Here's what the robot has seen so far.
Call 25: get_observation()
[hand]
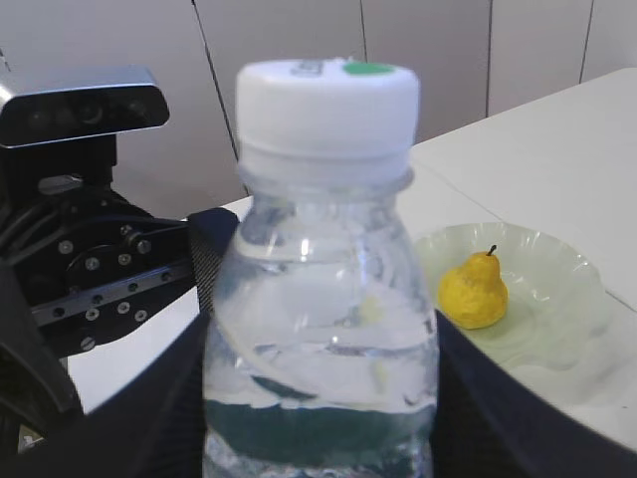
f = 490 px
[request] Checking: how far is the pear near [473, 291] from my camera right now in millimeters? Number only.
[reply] 547
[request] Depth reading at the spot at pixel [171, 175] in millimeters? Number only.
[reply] 1157
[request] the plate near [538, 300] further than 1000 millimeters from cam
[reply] no
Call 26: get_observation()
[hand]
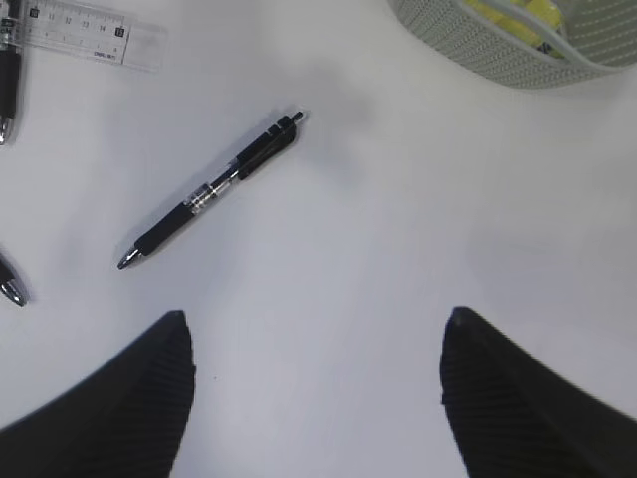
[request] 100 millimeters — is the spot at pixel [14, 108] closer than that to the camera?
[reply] no
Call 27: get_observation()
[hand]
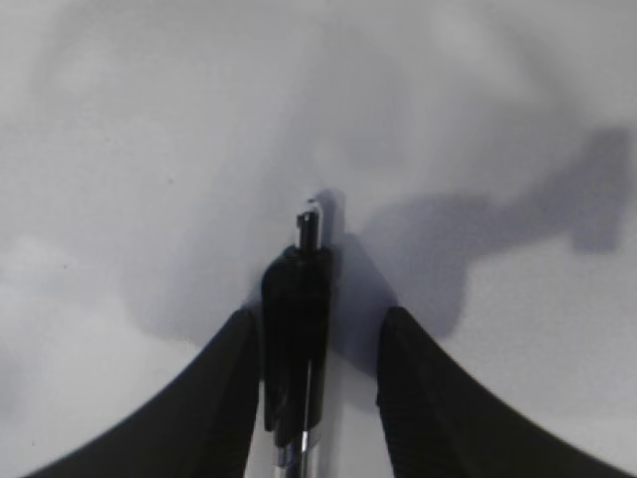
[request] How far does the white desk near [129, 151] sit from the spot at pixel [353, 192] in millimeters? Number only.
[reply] 51
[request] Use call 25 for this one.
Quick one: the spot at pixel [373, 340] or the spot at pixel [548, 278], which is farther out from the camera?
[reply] spot at pixel [548, 278]
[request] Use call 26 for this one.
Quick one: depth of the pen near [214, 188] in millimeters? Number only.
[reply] 303
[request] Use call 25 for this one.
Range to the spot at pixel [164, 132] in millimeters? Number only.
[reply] 1098
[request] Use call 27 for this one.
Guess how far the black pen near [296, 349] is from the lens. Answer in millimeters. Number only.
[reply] 111
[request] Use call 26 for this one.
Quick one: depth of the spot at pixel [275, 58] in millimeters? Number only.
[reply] 320
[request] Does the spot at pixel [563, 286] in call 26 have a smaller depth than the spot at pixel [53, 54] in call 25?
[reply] yes
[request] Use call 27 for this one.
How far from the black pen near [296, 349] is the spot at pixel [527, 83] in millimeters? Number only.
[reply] 76
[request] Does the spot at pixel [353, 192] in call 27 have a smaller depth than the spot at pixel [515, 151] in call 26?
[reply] yes
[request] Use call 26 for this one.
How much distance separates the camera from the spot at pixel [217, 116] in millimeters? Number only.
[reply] 314
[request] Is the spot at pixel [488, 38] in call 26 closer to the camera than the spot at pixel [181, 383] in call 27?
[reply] no
